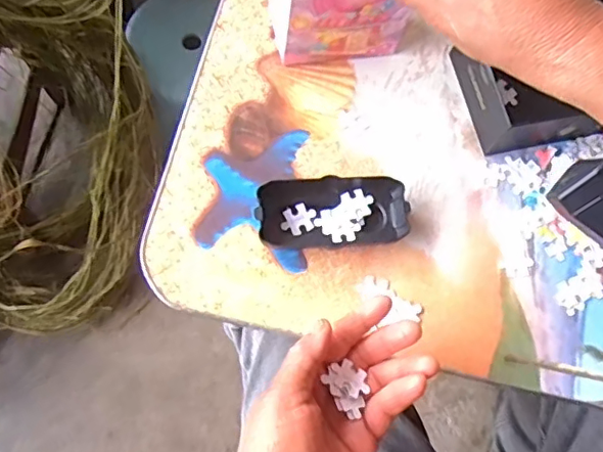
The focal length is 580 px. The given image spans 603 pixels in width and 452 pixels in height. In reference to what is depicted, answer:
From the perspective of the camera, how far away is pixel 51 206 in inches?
36.84

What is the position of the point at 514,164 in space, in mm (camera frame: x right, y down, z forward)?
(174, -50, 473)

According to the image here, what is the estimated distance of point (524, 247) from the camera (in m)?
0.454

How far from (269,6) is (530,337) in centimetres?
34.2

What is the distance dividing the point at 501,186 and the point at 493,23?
21.9cm

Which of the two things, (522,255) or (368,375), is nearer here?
(368,375)

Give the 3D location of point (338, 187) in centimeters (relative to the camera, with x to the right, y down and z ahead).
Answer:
(2.9, -2.9, 44.4)

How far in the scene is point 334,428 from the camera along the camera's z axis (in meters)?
0.344

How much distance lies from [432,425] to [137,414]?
0.440m

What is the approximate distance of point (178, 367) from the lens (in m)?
0.937

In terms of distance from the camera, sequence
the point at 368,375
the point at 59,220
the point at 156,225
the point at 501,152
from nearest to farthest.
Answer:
1. the point at 368,375
2. the point at 156,225
3. the point at 501,152
4. the point at 59,220

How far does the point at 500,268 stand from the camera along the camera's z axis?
1.470 feet

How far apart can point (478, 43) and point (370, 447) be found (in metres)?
0.232

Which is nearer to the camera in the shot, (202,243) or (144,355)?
(202,243)

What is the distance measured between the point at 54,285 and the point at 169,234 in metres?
0.475

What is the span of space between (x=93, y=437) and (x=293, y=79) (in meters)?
0.616

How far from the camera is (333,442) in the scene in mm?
340

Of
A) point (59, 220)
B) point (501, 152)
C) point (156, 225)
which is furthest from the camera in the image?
point (59, 220)

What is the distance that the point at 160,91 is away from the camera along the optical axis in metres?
0.840

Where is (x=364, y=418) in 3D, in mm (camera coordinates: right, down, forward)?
(38, 115, 348)

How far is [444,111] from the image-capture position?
19.13 inches

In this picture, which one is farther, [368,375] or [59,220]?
[59,220]

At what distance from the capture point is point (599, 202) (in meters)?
0.278
